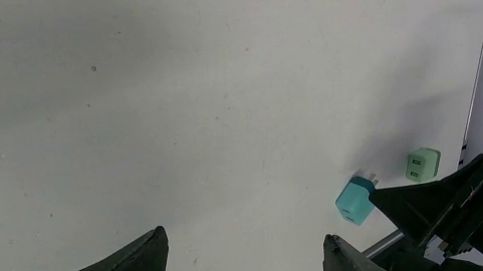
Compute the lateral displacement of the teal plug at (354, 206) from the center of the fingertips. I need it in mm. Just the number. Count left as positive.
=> -113
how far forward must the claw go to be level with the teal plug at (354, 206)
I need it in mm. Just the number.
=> 201
